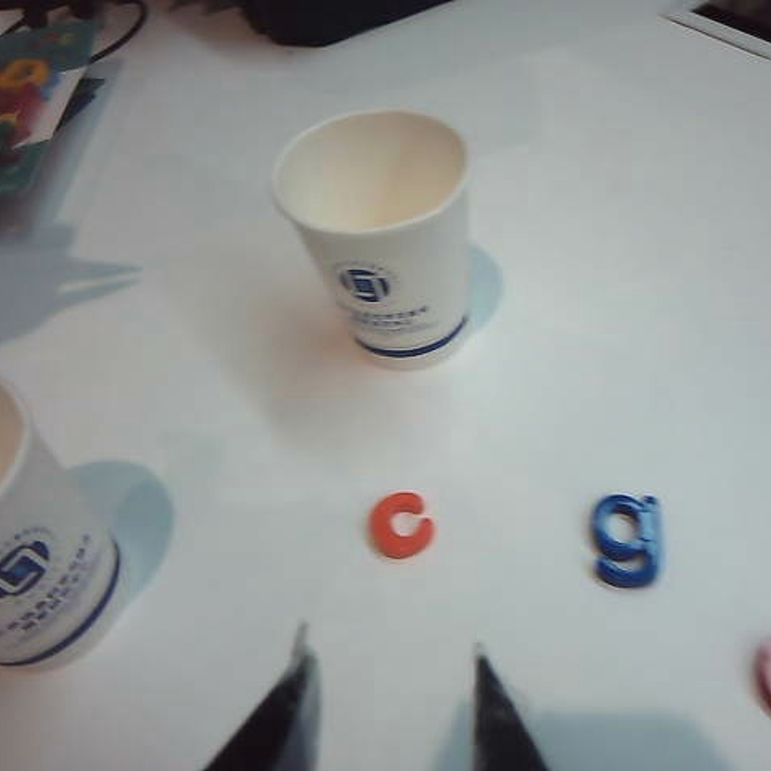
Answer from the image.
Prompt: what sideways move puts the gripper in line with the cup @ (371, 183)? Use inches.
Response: About 1.3 inches to the left.

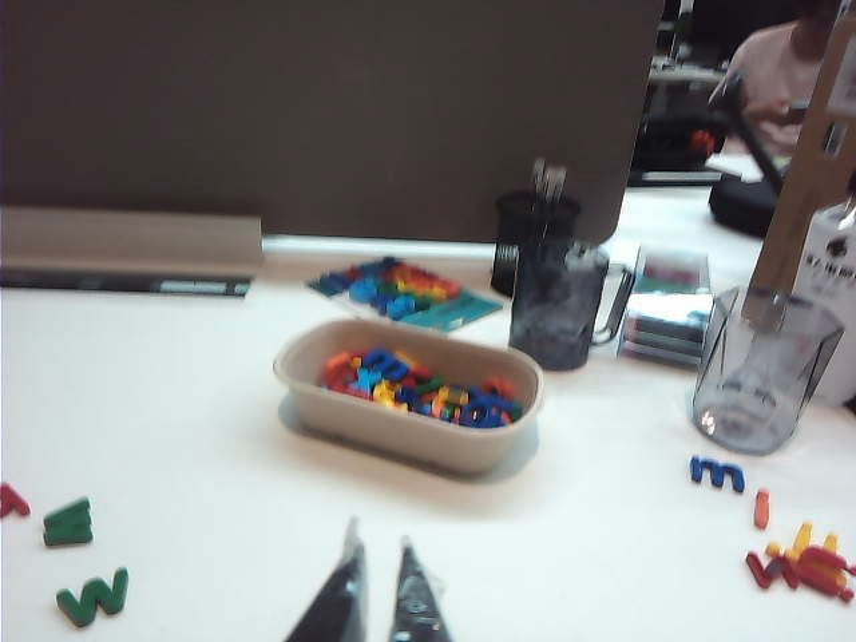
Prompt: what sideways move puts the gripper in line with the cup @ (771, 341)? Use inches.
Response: About 8.8 inches to the right.

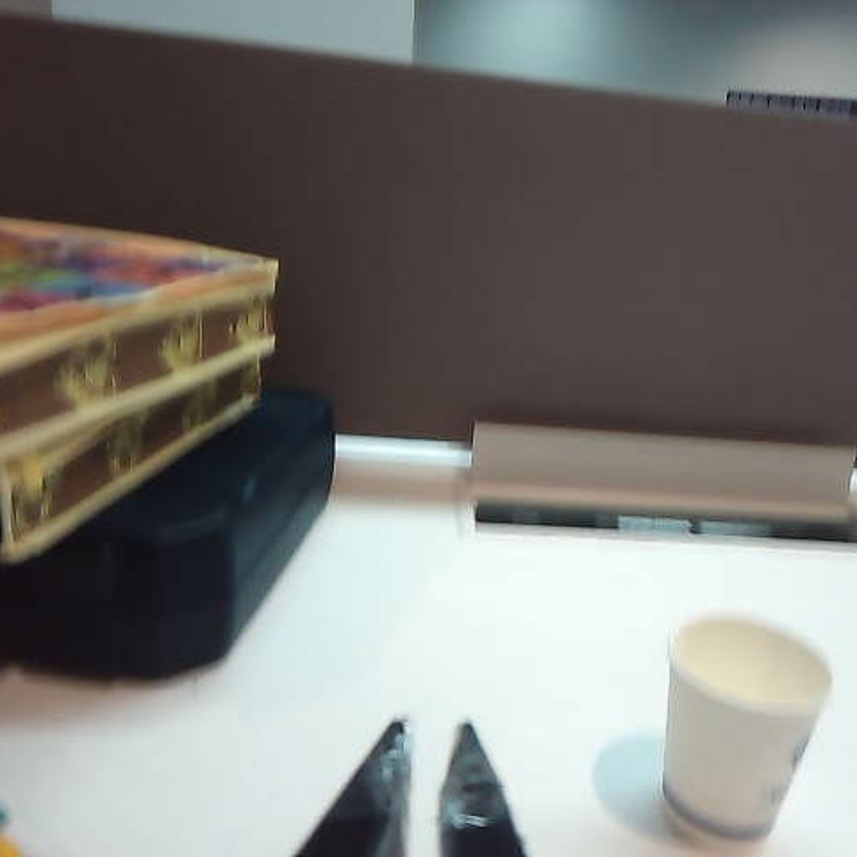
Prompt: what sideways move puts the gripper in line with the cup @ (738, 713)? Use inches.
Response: About 4.0 inches to the right.

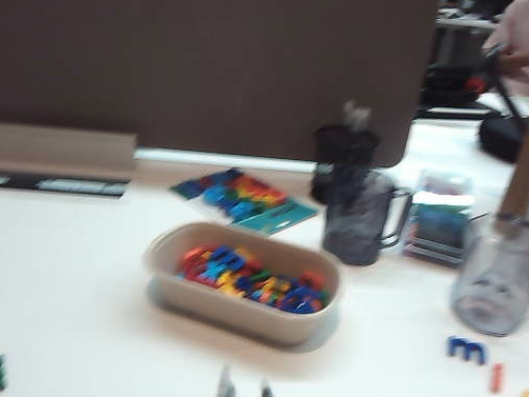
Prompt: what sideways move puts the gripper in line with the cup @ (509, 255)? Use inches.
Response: About 7.9 inches to the right.

